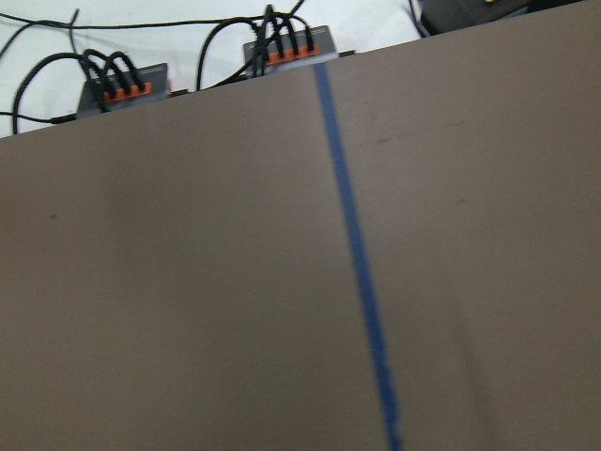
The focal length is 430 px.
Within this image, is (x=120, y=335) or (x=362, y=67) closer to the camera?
(x=120, y=335)

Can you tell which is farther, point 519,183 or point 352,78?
point 352,78

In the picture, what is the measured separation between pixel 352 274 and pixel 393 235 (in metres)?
0.04

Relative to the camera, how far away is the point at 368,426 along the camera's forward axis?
26.6cm

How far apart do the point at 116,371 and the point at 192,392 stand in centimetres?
5.4

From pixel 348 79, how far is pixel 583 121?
0.17m

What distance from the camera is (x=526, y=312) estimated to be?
0.909 ft

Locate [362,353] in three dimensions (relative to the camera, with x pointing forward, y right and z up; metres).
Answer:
(0.279, 0.039, -0.083)

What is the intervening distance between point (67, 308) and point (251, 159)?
0.17 metres

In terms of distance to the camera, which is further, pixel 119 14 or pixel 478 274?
pixel 119 14

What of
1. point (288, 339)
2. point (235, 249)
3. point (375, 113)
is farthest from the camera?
point (375, 113)

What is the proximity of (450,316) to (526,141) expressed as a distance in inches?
5.46

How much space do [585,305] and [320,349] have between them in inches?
6.71

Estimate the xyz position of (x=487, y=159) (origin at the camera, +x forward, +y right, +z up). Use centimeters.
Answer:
(31.0, 13.3, 4.6)

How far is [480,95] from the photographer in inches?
12.83

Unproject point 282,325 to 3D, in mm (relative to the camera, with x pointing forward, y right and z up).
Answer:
(289, -13, -68)

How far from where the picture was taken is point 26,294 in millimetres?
311

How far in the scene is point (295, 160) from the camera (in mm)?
325

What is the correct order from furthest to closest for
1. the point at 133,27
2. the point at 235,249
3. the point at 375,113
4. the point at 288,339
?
1. the point at 133,27
2. the point at 375,113
3. the point at 235,249
4. the point at 288,339

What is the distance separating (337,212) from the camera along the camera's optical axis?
0.31 metres

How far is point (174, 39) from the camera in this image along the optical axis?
48.2 cm

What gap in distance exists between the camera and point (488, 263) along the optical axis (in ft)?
0.95

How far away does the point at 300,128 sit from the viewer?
0.33 m
